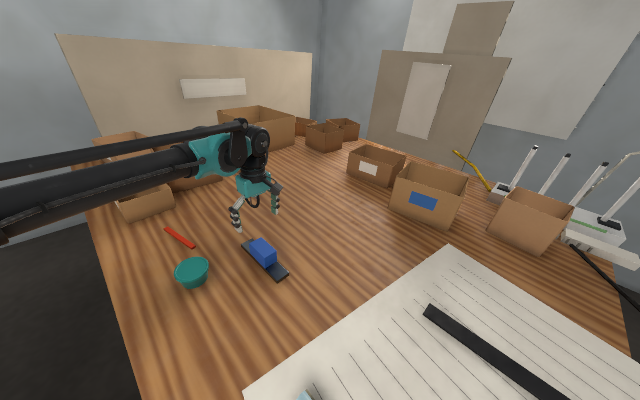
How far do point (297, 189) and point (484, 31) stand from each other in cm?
171.6

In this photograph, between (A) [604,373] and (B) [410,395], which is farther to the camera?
(A) [604,373]

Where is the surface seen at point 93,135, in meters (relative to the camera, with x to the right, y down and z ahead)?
(-1.759, -0.501, 1.773)

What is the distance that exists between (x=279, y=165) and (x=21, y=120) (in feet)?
5.669

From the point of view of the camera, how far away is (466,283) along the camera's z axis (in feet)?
2.534

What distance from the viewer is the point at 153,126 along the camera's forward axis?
166.1 cm

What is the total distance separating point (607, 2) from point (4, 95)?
12.164 ft

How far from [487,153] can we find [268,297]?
2.305 metres

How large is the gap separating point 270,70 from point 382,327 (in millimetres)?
2244

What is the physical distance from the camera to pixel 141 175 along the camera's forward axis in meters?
0.339

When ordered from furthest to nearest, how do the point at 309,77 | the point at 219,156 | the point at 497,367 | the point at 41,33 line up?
the point at 309,77 → the point at 41,33 → the point at 497,367 → the point at 219,156

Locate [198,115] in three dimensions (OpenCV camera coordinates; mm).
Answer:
(-981, -682, 1844)

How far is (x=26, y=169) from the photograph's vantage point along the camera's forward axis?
0.679 ft

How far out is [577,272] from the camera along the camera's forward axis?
85.6 cm

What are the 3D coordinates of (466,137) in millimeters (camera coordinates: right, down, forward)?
(1163, -496, 1813)

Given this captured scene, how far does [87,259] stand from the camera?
1.642 metres

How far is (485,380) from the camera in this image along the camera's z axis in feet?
1.766

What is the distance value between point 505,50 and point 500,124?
0.542m

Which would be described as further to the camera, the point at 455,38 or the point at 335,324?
the point at 455,38

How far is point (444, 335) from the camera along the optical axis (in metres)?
0.620

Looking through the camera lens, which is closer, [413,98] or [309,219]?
[309,219]

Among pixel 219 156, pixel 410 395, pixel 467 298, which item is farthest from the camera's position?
pixel 467 298

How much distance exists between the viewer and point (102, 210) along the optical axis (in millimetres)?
966
